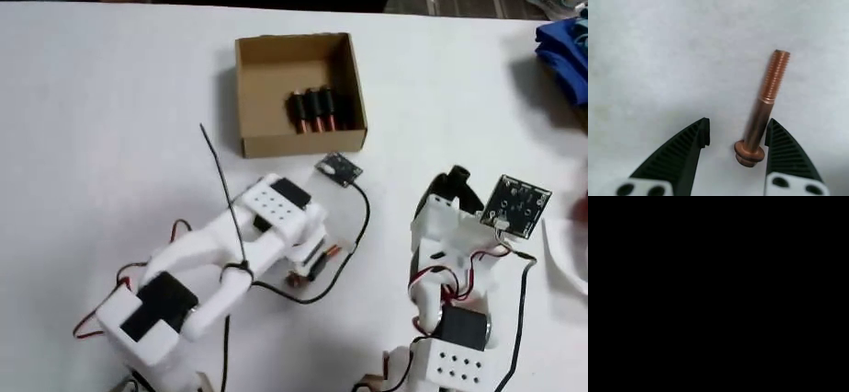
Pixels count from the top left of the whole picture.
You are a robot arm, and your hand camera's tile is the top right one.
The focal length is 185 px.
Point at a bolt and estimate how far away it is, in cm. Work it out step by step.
Location: (761, 110)
Edges: (745, 165), (774, 50)
Span in pixels = √((774 − 745)² + (165 − 50)²) = 119 px
True span ≈ 8.4 cm
Depth = focal length × true span / span in pixels = 185 × 8.4 / 119 = 13.1 cm
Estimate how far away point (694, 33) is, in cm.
11.0
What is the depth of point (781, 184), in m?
0.072
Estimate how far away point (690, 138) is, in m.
0.111
